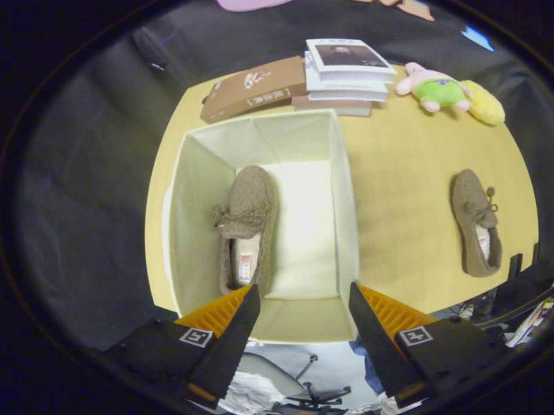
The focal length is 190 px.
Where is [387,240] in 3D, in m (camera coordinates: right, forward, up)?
(0.189, 0.290, -0.066)

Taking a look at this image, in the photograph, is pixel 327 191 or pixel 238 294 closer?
pixel 238 294

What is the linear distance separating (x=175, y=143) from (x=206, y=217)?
38.6cm

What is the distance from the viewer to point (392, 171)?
0.313m

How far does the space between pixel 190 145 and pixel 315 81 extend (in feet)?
0.927

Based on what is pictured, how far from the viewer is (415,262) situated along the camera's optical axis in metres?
0.267

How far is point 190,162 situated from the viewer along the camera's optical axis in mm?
233

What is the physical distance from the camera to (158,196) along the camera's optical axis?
1.487 ft

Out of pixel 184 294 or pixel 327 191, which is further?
pixel 327 191

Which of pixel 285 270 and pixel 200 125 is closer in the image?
pixel 285 270

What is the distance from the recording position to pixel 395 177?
0.309m

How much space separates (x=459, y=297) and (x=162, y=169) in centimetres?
80.9

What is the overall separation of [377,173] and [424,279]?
249 mm

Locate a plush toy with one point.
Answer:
[438,90]

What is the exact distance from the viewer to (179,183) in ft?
0.695

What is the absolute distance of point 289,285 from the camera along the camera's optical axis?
0.976 feet

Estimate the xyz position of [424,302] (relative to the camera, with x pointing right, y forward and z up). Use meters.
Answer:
(0.267, 0.241, -0.206)

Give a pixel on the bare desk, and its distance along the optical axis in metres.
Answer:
[400, 190], 0.302 metres

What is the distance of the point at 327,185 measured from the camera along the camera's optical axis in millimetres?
318

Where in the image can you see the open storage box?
(341,190)
